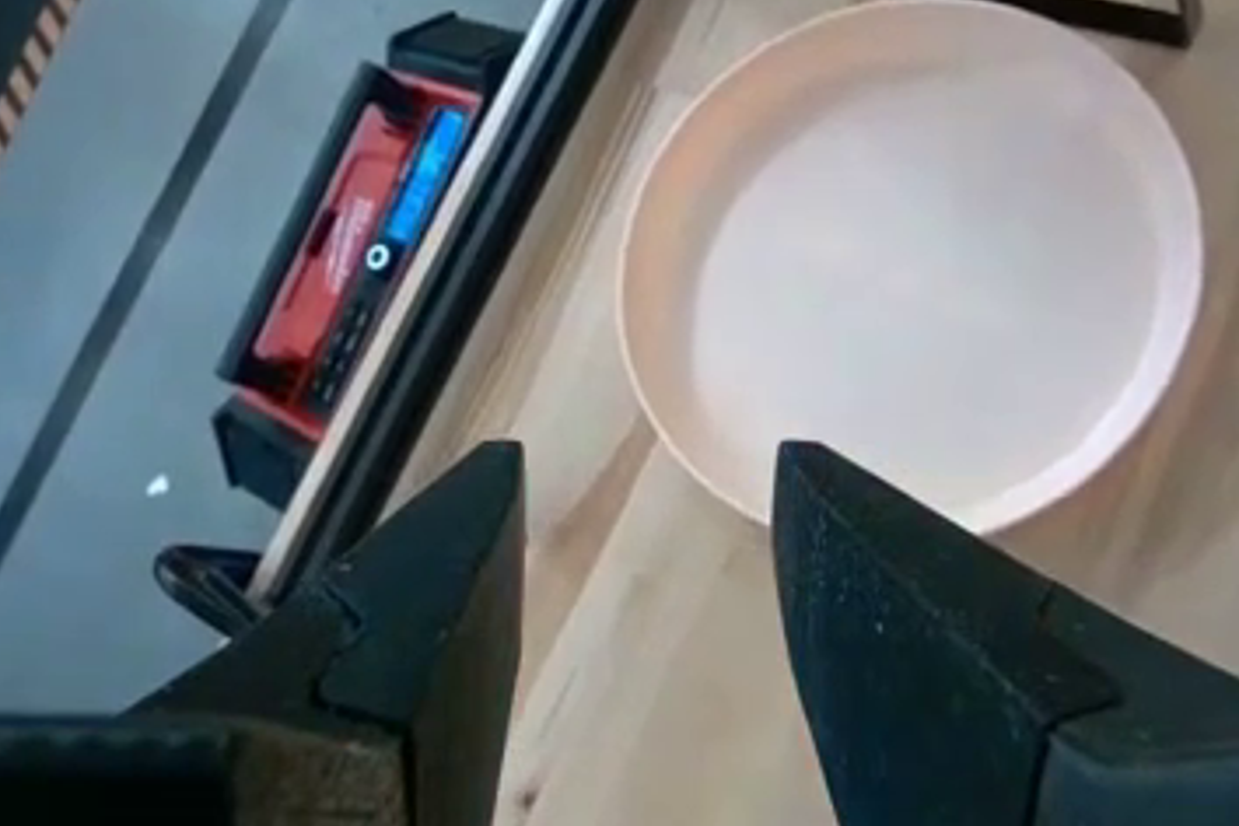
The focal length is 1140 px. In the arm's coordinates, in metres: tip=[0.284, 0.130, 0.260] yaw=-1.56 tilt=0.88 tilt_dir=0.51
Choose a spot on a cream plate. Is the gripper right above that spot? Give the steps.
Cream plate: pixel (922, 257)
Going straight down, the gripper lands at: (1064, 673)
Error right in the image: about -0.023 m
Error up in the image: about 0.134 m
Image right, in the arm's axes = (cos(yaw), sin(yaw)) = (cos(-1.56), sin(-1.56)) = (0.011, -1.000)
Image up, in the arm's axes = (-sin(yaw), cos(yaw)) = (1.000, 0.011)
Move = error right * image right + error up * image up = -0.023 * (0.011, -1.000) + 0.134 * (1.000, 0.011) = (0.134, 0.024) m
New position = tip + move = (0.284, 0.130) + (0.134, 0.024) = (0.418, 0.154) m
Distance to move = sqrt(0.134^2 + 0.024^2) = 0.136 m
Lined up (within 0.02 m)? 0.136 >= 0.02, so no
